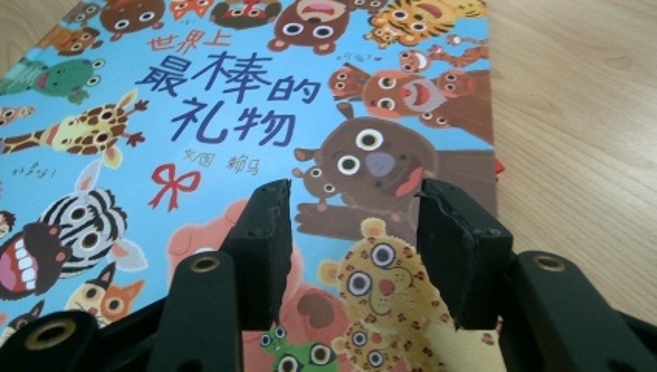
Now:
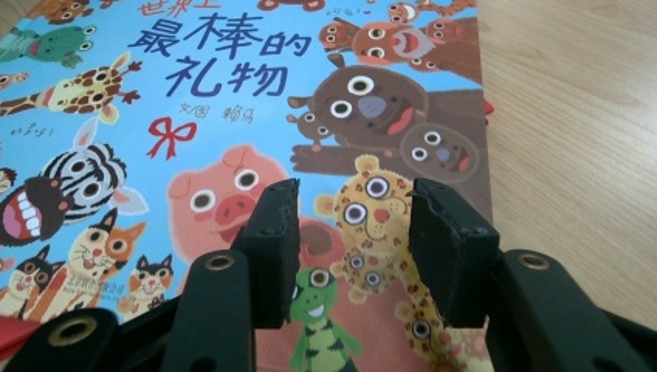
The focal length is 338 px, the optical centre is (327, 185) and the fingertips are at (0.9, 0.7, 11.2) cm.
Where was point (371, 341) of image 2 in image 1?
out of view
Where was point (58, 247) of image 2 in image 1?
[52, 303]
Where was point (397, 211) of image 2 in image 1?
[403, 283]
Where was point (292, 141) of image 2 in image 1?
[297, 198]
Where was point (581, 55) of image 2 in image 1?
[594, 109]
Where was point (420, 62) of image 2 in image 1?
[431, 117]
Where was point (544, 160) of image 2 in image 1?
[555, 223]
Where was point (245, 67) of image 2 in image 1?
[252, 113]
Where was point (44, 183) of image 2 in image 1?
[42, 230]
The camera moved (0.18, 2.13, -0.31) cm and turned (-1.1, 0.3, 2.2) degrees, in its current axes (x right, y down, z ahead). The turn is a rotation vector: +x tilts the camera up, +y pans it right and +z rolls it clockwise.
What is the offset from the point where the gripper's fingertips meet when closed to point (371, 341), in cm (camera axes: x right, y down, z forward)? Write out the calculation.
Match in image 1: out of view, so can't triangulate
Estimated depth ≈ 10.0 cm
Right of the camera = (x − centre x) × depth ÷ focal length = (371 − 327) × 10.0 ÷ 338 = 1.3 cm
Down from the camera = (y − centre y) × depth ÷ focal length = (341 − 185) × 10.0 ÷ 338 = 4.6 cm
From the fingertips = (right, down, depth) − fingertips = (1.3, 4.6, 10.0) − (0.9, 0.7, 11.2) = (0.4, 3.9, -1.2) cm
Between the fingers? no
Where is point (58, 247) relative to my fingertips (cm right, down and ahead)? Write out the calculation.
Match in image 1: (52, 303)
Lens distortion: small
Corrected for the turn = (52, 303) rotated by (1.1, -0.3, -2.2) degrees = (56, 307)
Parallax in y = 307 − 247 = 60 px
Pixels from centre = 307 − 185 = 122 px
Depth = (focal length × move down − pixels from centre × move ahead) ÷ parallax = (338 × 2.13 − 122 × (-0.31)) ÷ 60 = (719.94 − (-37.82)) ÷ 60 = 757.76 ÷ 60 = 12.6 cm
Right of the camera ≈ -10.2 cm
Down from the camera ≈ 2.3 cm
From the fingertips = (right, down, depth) − fingertips = (-10.2, 2.3, 12.6) − (0.9, 0.7, 11.2) = (-11.1, 1.6, 1.4) cm
Between the fingers? no
